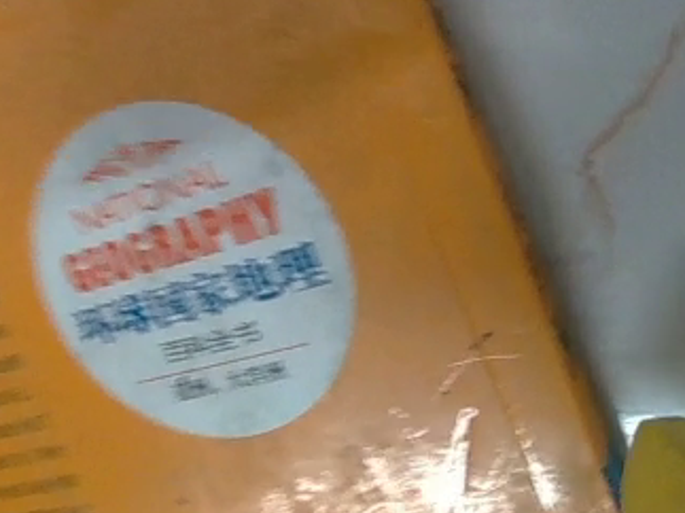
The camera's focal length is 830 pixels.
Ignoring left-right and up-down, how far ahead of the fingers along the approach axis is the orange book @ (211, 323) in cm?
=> roughly 2.8 cm
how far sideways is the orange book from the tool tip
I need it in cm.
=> 0.9 cm left
